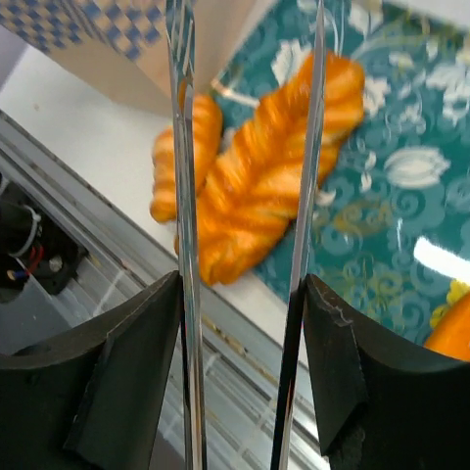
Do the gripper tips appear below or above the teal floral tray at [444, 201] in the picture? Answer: Below
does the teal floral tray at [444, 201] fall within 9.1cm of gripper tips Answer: No
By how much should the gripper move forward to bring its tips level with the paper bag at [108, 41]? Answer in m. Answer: Around 0.253m
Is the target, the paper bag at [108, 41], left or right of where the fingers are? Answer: Left
